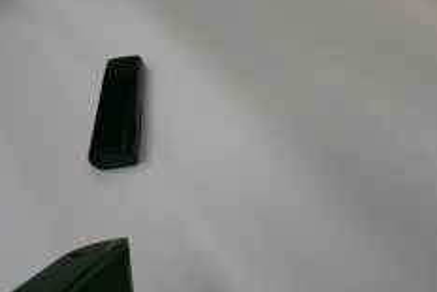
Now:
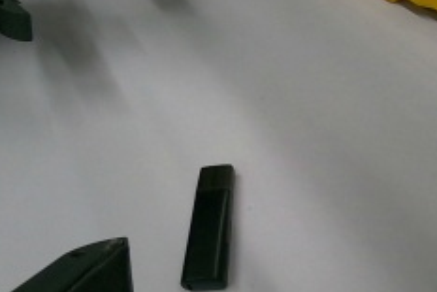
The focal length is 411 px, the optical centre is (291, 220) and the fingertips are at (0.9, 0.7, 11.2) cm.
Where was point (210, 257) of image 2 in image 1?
[118, 131]
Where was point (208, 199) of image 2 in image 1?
[116, 84]
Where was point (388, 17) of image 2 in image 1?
out of view
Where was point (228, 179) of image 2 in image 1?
[137, 69]
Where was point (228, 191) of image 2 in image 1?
[138, 79]
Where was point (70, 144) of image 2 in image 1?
out of view
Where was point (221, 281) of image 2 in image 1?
[131, 153]
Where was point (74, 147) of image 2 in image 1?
out of view
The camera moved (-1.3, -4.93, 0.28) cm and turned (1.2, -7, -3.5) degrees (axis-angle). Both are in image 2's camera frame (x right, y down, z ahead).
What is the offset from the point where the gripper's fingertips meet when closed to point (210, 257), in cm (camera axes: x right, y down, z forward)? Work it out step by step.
In image 1: (118, 131)
Lens distortion: small
Without the rotation = (118, 131) rotated by (-1.2, 7, 3.5) degrees = (180, 135)
Shift in y = 135 - 257 = -122 px
Pixels from centre = 135 - 220 = -85 px
Depth = (focal length * move down - pixels from centre * move ahead) / shift = (411 * (-4.93) - (-85) * 0.28) / (-122) = (-2026.23 - (-23.8)) / (-122) = -2002.43 / (-122) = 16.4 cm
Right of the camera = (x - centre x) * depth / focal length = (210 - 291) * 16.4 / 411 = -3.2 cm
Down from the camera = (y - centre y) * depth / focal length = (257 - 220) * 16.4 / 411 = 1.5 cm
From the fingertips = (right, down, depth) - fingertips = (-3.2, 1.5, 16.4) - (0.9, 0.7, 11.2) = (-4.1, 0.8, 5.2) cm
Between the fingers? no
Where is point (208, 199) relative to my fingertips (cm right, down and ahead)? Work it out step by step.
In image 1: (116, 84)
Lens distortion: small
Without the rotation = (116, 84) rotated by (-1.2, 7, 3.5) degrees = (181, 90)
Shift in y = 90 - 199 = -109 px
Pixels from centre = 90 - 220 = -130 px
Depth = (focal length * move down - pixels from centre * move ahead) / shift = (411 * (-4.93) - (-130) * 0.28) / (-109) = (-2026.23 - (-36.4)) / (-109) = -1989.83 / (-109) = 18.3 cm
Right of the camera = (x - centre x) * depth / focal length = (208 - 291) * 18.3 / 411 = -3.7 cm
Down from the camera = (y - centre y) * depth / focal length = (199 - 220) * 18.3 / 411 = -0.9 cm
From the fingertips = (right, down, depth) - fingertips = (-3.7, -0.9, 18.3) - (0.9, 0.7, 11.2) = (-4.6, -1.6, 7.1) cm
Between the fingers? no
